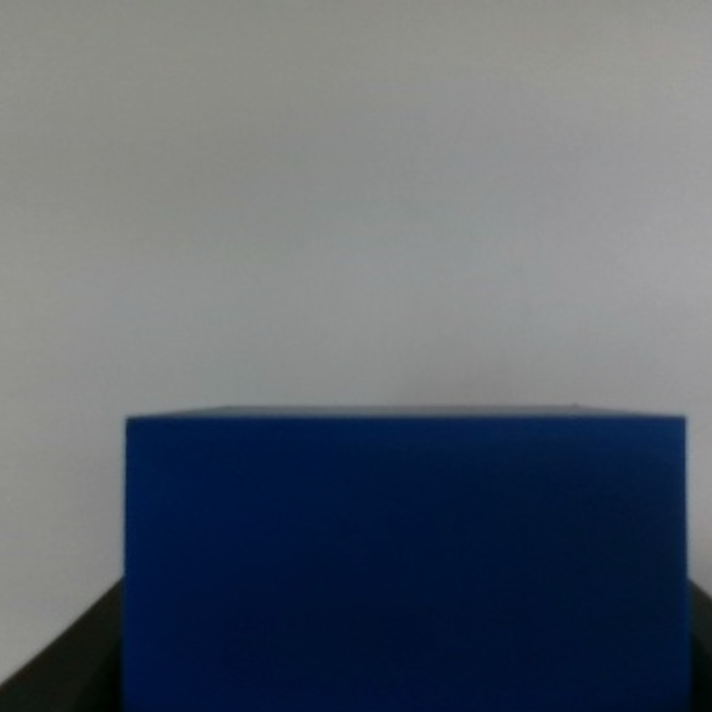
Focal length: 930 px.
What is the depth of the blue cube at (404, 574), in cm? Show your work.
True size ≈ 5.3 cm
Edge pixels: (124, 574), (686, 574)
Size in the image = 686 − 124 = 562 px
Distance = focal length × true size / size in the image = 930 × 5.3 / 562 = 8.8 cm
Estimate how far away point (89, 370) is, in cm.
25.7
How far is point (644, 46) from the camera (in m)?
0.254
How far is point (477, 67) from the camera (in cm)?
25.5
